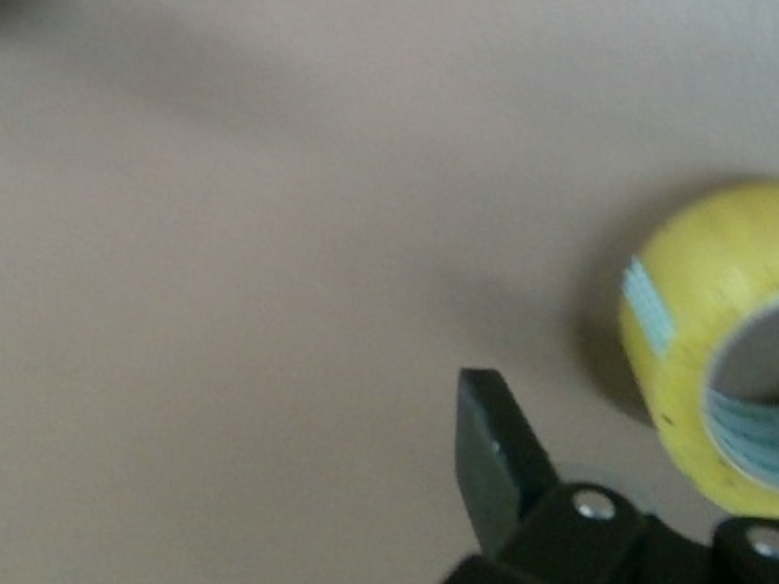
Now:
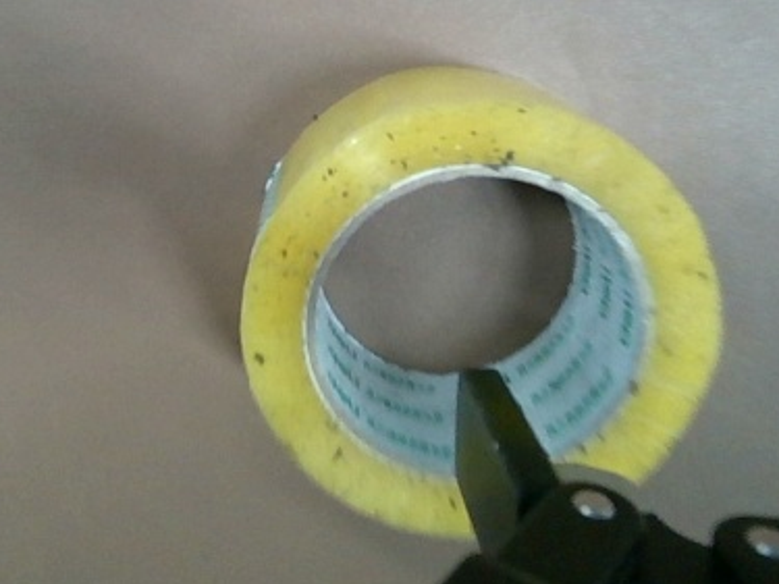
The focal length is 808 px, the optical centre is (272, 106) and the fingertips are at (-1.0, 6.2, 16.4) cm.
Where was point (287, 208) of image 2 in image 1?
[687, 321]
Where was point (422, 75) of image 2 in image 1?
[767, 205]
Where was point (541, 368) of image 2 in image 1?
out of view
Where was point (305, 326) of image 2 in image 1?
[703, 398]
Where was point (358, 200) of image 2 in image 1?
[743, 314]
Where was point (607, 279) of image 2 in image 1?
out of view
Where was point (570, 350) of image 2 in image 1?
out of view
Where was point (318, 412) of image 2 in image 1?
[713, 455]
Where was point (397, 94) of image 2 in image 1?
[757, 229]
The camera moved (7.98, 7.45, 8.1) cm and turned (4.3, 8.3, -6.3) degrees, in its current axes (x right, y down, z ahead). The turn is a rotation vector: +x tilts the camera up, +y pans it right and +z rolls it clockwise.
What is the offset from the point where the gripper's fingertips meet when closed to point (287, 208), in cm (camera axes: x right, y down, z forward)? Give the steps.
Same point in image 1: (687, 321)
Lens distortion: small
Without the rotation = (687, 321) rotated by (-4.3, -8.3, 6.3) degrees = (529, 409)
Shift in x = 529 - 287 = 242 px
Pixels from centre = 529 - 272 = 257 px
Depth = (focal length × move right - pixels from centre × move ahead) / shift = (808 × 7.98 - 257 × 8.1) / 242 = (6447.84 - 2081.7) / 242 = 4366.14 / 242 = 18.0 cm
Right of the camera = (x - centre x) × depth / focal length = (287 - 272) × 18.0 / 808 = 0.3 cm
Down from the camera = (y - centre y) × depth / focal length = (208 - 106) × 18.0 / 808 = 2.3 cm
Offset = (right, down, depth) - fingertips = (0.3, 2.3, 18.0) - (-1.0, 6.2, 16.4) = (1.3, -3.9, 1.6) cm
Between the fingers? no
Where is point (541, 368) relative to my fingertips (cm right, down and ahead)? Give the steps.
Same point in image 1: out of view, so can't triangulate
Depth ≈ 21.3 cm
Right of the camera = (x - centre x) × depth / focal length = (541 - 272) × 21.3 / 808 = 7.1 cm
Down from the camera = (y - centre y) × depth / focal length = (368 - 106) × 21.3 / 808 = 6.9 cm
Offset = (right, down, depth) - fingertips = (7.1, 6.9, 21.3) - (-1.0, 6.2, 16.4) = (8.1, 0.7, 4.9) cm
Between the fingers? no
